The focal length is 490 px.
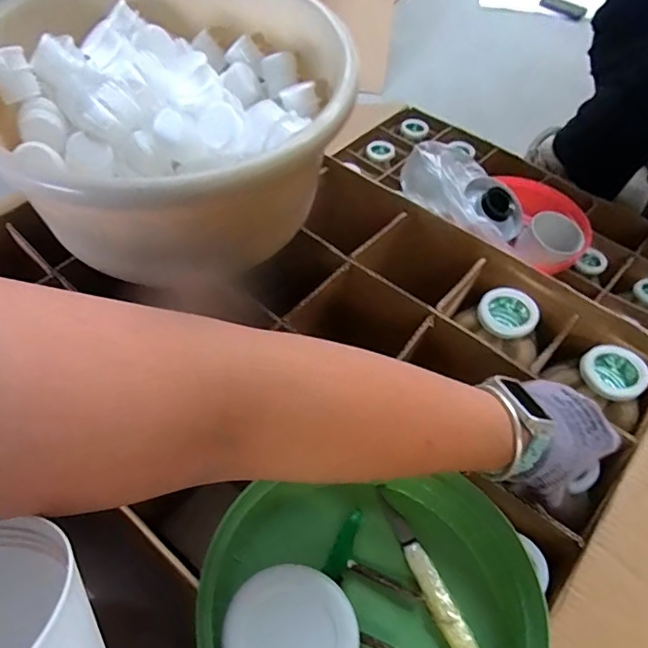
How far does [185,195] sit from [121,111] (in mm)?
138

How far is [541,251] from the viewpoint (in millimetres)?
840

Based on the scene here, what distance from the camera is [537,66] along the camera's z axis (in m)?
1.87

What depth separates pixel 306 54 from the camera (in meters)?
0.57

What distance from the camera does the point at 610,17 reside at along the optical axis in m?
1.08

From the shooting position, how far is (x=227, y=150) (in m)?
0.44

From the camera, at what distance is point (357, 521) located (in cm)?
36.7

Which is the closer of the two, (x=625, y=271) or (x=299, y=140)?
(x=299, y=140)

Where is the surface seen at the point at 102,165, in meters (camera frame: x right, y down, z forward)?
(-0.199, -0.136, 0.446)

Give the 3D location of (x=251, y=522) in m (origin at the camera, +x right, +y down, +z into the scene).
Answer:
(-0.057, 0.155, 0.355)

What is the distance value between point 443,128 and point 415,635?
1.03 meters

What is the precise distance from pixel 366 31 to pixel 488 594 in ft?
5.94

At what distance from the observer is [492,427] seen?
29.5 centimetres

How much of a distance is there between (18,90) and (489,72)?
5.586 feet

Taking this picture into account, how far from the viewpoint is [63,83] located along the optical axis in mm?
498

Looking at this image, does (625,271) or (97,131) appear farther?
(625,271)

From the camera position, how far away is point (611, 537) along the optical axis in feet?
1.27

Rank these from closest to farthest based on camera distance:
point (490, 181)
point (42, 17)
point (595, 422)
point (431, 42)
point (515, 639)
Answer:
point (515, 639), point (595, 422), point (42, 17), point (490, 181), point (431, 42)

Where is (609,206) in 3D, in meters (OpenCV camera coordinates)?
(0.512, -0.200, 0.970)

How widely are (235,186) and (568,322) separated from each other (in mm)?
367

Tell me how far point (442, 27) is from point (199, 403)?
2044mm

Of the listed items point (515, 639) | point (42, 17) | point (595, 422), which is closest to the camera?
point (515, 639)

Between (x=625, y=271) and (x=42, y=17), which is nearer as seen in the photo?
(x=42, y=17)
